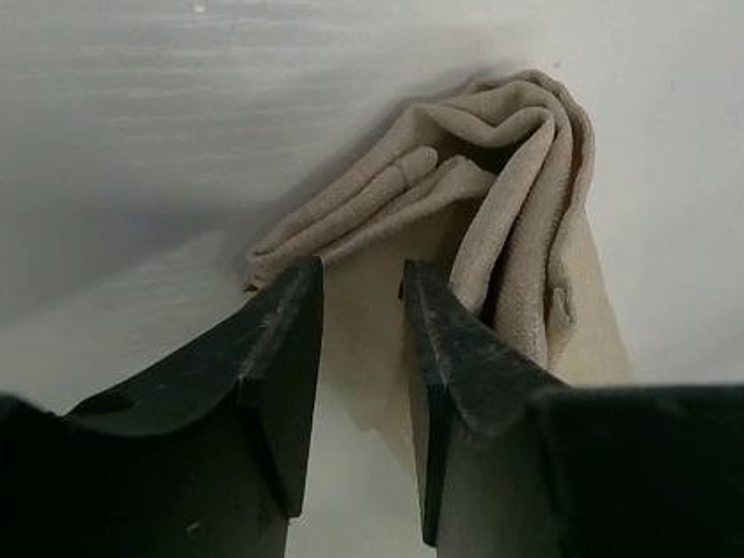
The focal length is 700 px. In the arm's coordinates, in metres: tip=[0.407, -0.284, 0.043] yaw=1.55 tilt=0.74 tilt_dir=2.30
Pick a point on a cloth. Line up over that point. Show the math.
Cloth: pixel (473, 189)
Spot straight below the gripper: (318, 236)
Gap right in the image ~ 0.036 m
Gap up in the image ~ 0.008 m
Image right, in the arm's axes = (cos(yaw), sin(yaw)) = (cos(1.55), sin(1.55)) = (0.021, 1.000)
Image up, in the arm's axes = (-sin(yaw), cos(yaw)) = (-1.000, 0.021)
Move = gap right * image right + gap up * image up = 0.036 * (0.021, 1.000) + 0.008 * (-1.000, 0.021) = (-0.007, 0.036) m
Goal = tip + move = (0.407, -0.284) + (-0.007, 0.036) = (0.400, -0.248) m
Distance to move = sqrt((-0.007)**2 + 0.036**2) = 0.037 m
Lined up before the move (within 0.02 m)? 0.037 >= 0.02, so no
